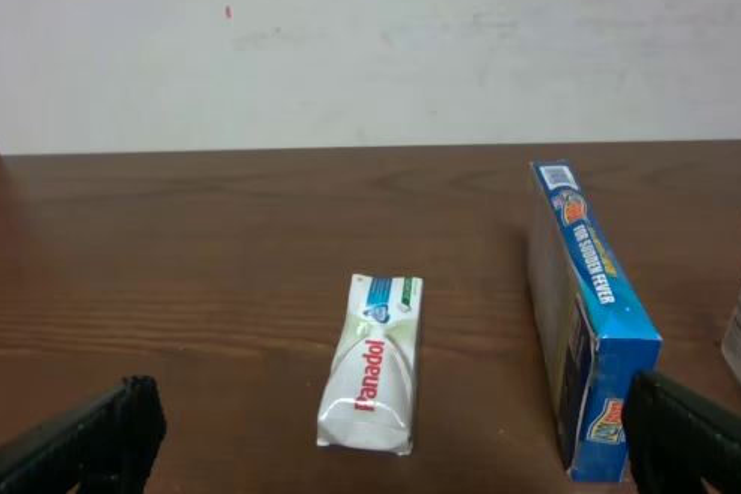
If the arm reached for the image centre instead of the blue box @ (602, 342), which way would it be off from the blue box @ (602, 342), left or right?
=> Left.
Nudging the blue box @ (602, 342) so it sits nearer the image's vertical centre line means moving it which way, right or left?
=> Left.
